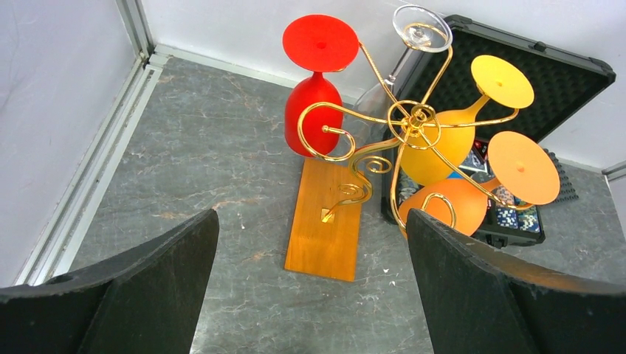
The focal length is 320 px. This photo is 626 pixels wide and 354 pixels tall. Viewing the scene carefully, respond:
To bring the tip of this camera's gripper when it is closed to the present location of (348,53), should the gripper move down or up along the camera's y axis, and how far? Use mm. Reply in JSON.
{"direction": "up", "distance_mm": 139}

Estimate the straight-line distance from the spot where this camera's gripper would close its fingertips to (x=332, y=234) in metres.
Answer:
0.422

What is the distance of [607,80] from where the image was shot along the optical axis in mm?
551

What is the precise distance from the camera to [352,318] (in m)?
0.532

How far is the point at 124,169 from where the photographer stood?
54.4 centimetres

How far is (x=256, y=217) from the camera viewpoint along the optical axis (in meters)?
0.564

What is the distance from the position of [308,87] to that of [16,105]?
1.268ft

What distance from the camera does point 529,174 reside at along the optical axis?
288 millimetres

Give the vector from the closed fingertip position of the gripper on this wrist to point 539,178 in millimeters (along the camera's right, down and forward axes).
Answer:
(204, -19, 139)

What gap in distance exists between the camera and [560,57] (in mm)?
526

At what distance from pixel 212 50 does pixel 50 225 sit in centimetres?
43.9

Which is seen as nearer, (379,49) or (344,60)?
(344,60)

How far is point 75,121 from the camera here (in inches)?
21.09

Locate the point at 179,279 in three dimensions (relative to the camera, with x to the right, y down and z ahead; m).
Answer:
(-0.046, 0.034, 0.105)

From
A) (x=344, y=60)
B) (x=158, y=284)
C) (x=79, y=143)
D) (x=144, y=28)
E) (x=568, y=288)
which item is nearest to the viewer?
(x=568, y=288)

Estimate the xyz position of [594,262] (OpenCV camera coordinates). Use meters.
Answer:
(0.610, 0.187, 0.695)

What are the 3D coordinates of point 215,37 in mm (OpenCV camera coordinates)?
(-209, -288, 649)

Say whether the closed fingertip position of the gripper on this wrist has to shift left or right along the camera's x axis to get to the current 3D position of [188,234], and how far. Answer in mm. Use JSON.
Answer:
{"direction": "left", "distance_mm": 44}

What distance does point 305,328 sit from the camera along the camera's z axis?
1.670 feet

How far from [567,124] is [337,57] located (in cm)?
68.5

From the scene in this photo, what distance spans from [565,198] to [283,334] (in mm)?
703

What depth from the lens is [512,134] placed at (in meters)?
0.303

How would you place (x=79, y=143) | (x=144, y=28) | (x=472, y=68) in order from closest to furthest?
(x=472, y=68) → (x=79, y=143) → (x=144, y=28)

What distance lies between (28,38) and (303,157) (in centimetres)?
43.3

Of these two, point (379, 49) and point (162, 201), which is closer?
point (162, 201)

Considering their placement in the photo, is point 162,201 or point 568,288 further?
point 162,201

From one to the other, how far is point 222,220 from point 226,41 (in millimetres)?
371
